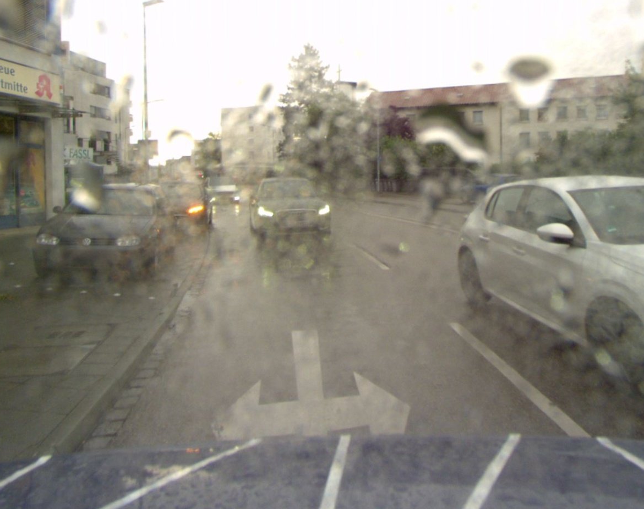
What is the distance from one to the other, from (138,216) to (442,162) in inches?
1219

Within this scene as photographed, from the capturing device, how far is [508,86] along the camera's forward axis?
54.6 meters

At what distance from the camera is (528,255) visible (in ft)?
14.4

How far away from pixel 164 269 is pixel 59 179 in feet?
24.9

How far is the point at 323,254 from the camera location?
1072cm

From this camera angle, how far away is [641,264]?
11.0 feet

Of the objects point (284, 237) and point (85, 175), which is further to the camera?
point (85, 175)

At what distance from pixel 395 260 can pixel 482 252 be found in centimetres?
427

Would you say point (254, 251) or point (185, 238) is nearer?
point (254, 251)

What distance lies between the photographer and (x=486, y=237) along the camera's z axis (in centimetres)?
530

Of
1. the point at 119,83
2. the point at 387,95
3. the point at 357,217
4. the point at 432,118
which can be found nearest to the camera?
the point at 357,217

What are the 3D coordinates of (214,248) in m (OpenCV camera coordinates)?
(-2.46, -0.18, 11.97)

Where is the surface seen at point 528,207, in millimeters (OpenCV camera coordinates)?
(1957, -449, 4609)

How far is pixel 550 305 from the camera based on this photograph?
13.1ft

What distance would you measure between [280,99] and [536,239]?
2219 inches

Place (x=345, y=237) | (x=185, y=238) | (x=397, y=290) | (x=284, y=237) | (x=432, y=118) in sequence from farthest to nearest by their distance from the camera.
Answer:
(x=432, y=118) > (x=185, y=238) > (x=345, y=237) > (x=284, y=237) > (x=397, y=290)

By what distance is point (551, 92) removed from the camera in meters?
50.7

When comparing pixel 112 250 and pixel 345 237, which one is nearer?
pixel 112 250

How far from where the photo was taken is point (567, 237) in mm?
4512

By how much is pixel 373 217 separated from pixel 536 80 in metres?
45.9

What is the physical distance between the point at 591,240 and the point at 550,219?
350mm

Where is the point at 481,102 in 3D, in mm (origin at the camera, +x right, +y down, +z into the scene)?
(17642, -16711, 52449)

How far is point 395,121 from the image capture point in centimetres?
4927
